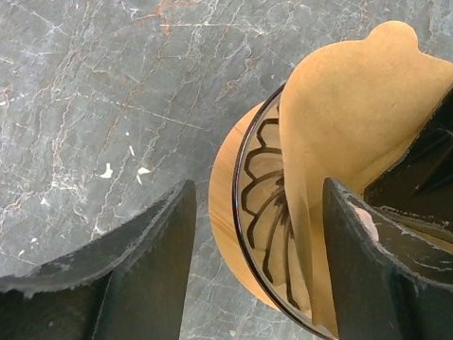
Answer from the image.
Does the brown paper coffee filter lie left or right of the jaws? Right.
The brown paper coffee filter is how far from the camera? 15.8 cm.
